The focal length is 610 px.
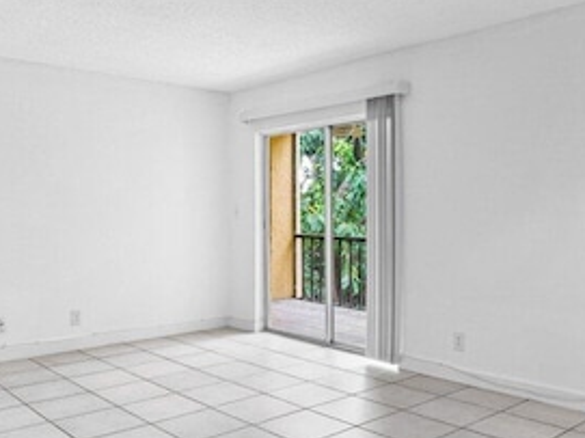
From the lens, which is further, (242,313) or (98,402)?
(242,313)

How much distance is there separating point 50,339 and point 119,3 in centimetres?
311

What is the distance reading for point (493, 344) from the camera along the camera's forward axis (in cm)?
432

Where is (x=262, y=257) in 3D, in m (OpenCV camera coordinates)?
(-0.31, 0.40, 6.35)

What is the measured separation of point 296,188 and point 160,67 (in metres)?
2.83

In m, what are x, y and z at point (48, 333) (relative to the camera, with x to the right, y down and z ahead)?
(-2.14, 1.00, 5.47)

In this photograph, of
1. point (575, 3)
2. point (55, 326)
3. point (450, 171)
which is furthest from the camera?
point (55, 326)

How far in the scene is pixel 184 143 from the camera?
6.31m

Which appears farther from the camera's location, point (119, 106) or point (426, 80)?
point (119, 106)

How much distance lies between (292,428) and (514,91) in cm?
265

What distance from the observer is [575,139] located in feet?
12.7

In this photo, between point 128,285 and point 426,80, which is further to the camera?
point 128,285

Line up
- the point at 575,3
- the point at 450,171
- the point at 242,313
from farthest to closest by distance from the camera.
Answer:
the point at 242,313
the point at 450,171
the point at 575,3

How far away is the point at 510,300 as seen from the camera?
13.8 ft

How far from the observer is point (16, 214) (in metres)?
5.25

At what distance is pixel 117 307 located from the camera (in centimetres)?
587

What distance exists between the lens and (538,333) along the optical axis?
4.07 metres

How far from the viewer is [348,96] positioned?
5247 millimetres

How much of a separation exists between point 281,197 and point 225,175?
1.27m

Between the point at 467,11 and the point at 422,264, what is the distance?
6.23 ft

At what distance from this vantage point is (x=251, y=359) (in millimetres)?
5222

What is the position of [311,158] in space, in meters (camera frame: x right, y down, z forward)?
(0.24, -0.74, 7.42)

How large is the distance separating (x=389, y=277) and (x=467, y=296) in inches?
26.5
